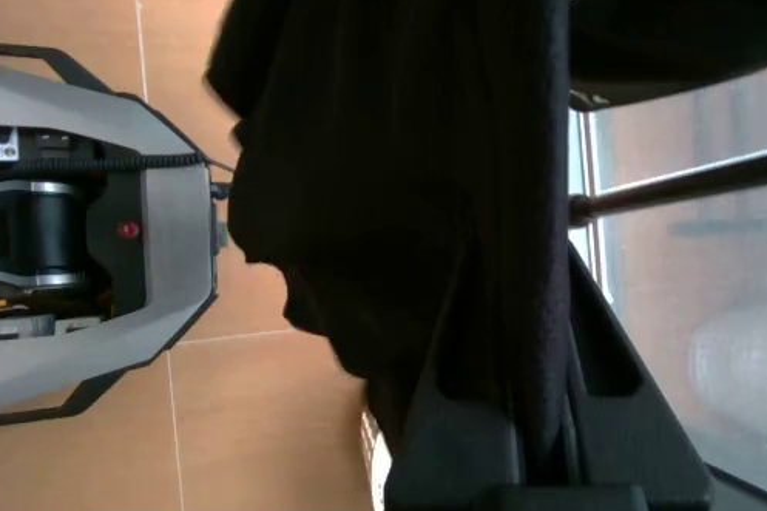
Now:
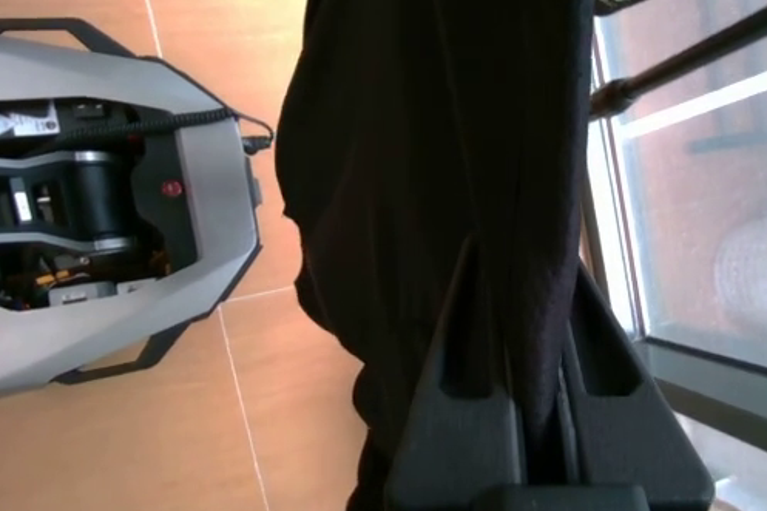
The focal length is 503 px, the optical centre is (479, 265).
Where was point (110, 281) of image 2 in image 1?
[51, 316]
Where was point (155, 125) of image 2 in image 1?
[119, 164]
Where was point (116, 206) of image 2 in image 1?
[68, 240]
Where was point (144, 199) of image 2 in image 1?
[97, 238]
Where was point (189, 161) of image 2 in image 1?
[150, 203]
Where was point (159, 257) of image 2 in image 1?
[105, 297]
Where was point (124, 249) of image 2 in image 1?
[69, 285]
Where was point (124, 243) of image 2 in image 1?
[70, 279]
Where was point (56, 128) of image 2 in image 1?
[15, 156]
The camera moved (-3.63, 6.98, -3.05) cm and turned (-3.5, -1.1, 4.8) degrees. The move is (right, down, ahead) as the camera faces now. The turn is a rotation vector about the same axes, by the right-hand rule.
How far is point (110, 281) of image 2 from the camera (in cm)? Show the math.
Same point in image 1: (51, 316)
Lens distortion: too large to triangulate
Depth ~ 89.8 cm
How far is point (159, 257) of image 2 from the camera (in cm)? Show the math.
Same point in image 1: (105, 297)
Lens distortion: small
Corrected for the turn = (105, 297) rotated by (3.5, 1.1, -4.8) degrees = (124, 296)
Disparity in y = 296 - 257 = 39 px
Pixels from centre = 296 - 265 = 31 px
Depth = (focal length * move down - pixels from centre * move ahead) / disparity = (503 * 6.98 - 31 * (-3.05)) / 39 = (3510.94 - (-94.55)) / 39 = 3605.49 / 39 = 92.4 cm
